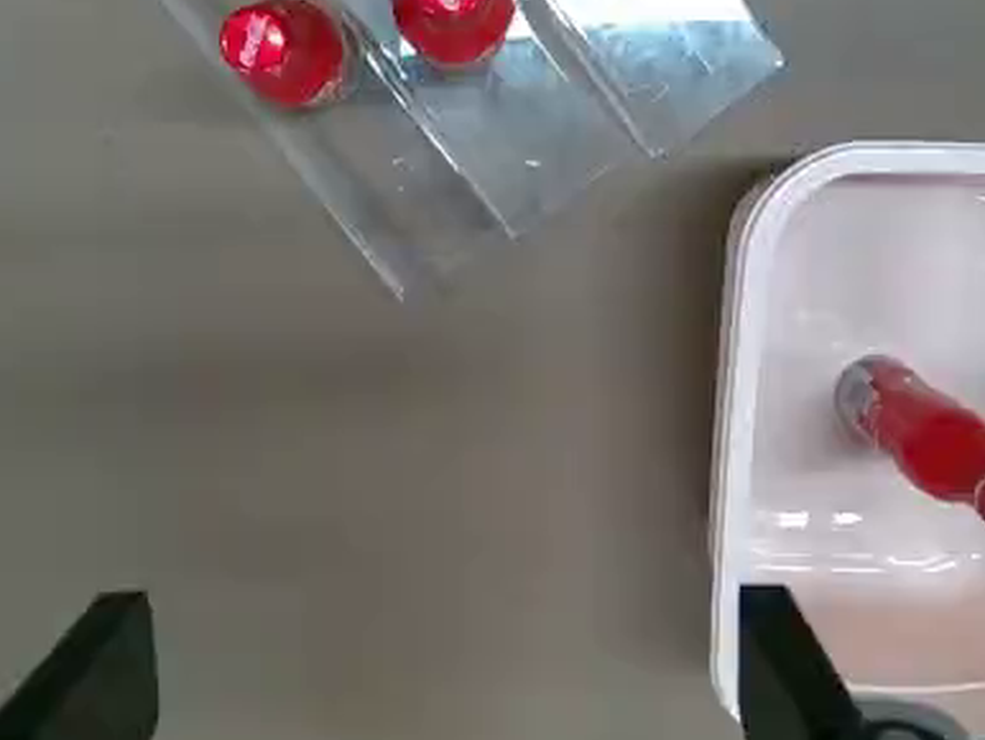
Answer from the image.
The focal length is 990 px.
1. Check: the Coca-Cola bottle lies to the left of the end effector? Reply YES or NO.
NO.
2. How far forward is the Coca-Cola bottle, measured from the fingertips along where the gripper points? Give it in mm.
Around 354 millimeters.
